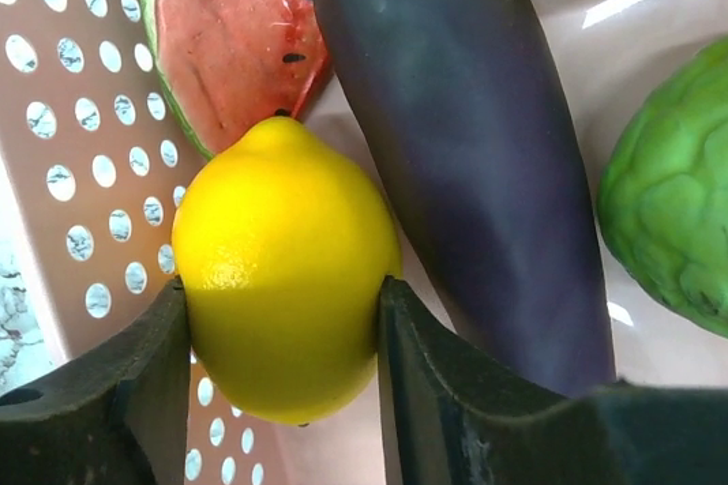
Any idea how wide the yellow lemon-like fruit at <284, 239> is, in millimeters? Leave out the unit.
56
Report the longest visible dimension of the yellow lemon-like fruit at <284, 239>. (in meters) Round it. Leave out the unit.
0.08
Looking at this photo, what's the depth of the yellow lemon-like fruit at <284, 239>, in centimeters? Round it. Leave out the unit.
13
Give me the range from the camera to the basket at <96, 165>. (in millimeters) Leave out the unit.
135
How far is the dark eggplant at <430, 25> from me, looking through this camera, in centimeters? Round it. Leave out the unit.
12
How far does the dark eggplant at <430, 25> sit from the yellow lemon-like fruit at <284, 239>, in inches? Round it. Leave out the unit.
2
